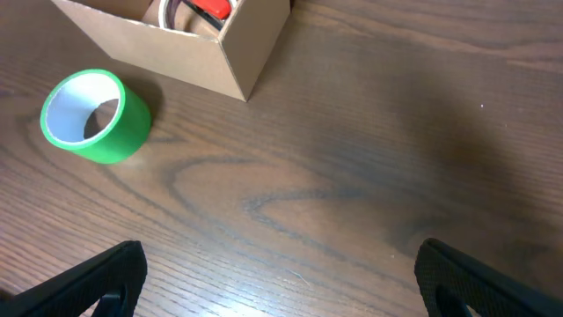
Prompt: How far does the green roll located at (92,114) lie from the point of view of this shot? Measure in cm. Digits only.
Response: 33.3

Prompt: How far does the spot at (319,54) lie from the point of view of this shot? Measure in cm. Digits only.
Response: 32.7

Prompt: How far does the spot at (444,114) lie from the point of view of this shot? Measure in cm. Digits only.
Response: 29.0

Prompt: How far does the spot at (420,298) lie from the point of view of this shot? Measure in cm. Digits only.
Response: 24.2

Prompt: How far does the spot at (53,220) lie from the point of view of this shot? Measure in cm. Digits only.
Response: 29.9

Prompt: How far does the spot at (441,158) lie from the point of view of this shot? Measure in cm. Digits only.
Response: 27.7

